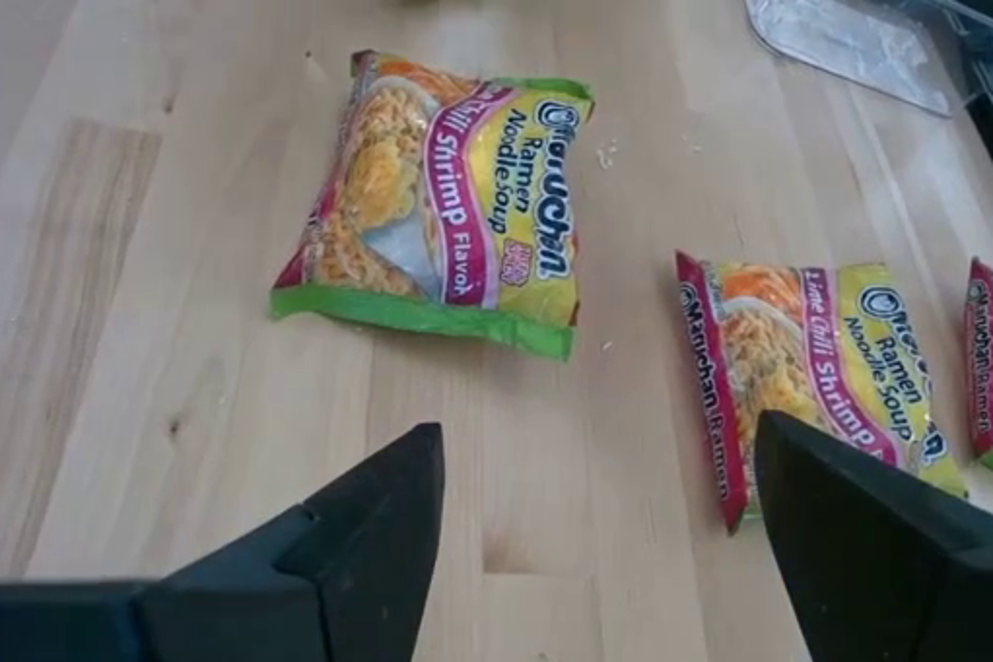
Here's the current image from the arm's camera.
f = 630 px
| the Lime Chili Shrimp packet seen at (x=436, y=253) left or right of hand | left |
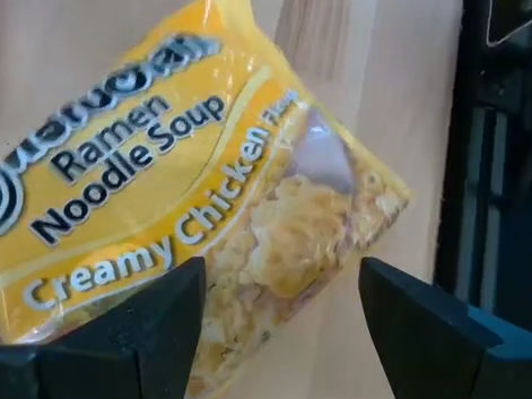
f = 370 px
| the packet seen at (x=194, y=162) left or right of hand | left |
